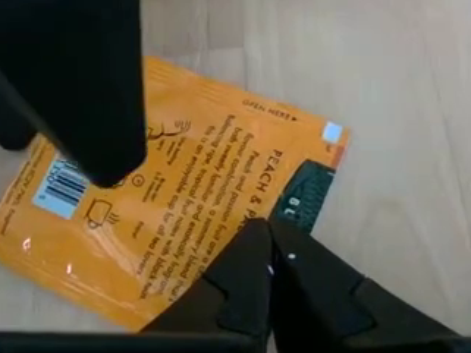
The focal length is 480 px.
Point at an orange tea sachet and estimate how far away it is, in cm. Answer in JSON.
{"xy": [162, 208], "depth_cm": 11.4}
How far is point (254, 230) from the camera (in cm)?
9.8
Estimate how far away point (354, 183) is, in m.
0.109
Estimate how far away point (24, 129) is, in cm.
12.6
